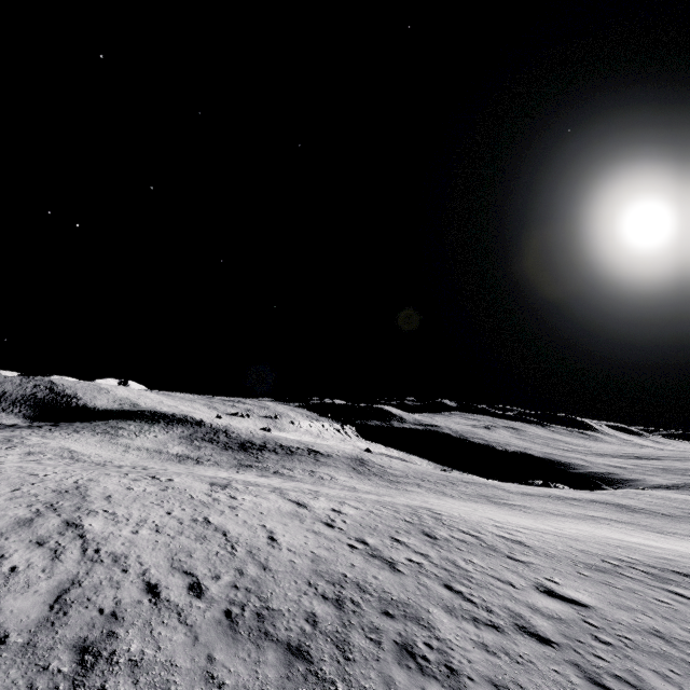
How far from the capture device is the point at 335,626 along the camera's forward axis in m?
8.22

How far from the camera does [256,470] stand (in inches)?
1815

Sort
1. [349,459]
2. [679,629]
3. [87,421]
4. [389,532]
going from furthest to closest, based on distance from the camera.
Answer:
[87,421]
[349,459]
[389,532]
[679,629]

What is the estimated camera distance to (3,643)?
6.52m

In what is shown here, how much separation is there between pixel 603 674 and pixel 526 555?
734 centimetres

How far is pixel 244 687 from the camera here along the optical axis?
627 cm

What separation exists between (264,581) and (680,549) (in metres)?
28.3

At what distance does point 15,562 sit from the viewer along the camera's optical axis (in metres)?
9.00

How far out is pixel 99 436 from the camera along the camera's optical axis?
187ft

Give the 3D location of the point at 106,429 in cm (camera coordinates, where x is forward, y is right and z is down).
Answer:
(6325, -4378, 1552)

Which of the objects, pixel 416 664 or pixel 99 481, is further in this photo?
pixel 99 481

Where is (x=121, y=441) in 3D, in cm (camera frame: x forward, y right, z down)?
(5572, -3613, 1558)

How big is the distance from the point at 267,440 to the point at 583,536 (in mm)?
61221

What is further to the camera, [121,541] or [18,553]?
[121,541]

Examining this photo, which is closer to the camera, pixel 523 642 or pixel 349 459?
pixel 523 642

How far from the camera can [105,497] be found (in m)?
14.8

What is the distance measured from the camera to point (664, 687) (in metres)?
7.59

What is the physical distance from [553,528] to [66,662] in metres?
26.9

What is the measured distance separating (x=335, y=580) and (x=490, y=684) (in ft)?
14.9

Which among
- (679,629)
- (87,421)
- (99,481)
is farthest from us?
(87,421)

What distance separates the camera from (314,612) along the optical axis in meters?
8.62

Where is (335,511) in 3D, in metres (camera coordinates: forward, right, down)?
(17.58, -0.47, 8.49)

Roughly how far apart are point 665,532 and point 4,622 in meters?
47.9
